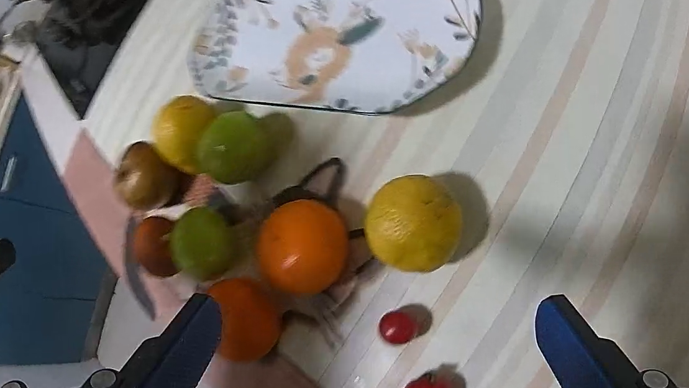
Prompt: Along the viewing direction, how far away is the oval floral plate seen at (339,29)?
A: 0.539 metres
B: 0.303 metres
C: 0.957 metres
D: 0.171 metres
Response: B

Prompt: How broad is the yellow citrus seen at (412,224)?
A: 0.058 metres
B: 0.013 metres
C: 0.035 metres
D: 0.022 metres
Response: A

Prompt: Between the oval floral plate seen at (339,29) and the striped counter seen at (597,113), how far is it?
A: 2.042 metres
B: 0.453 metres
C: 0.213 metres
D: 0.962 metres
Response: C

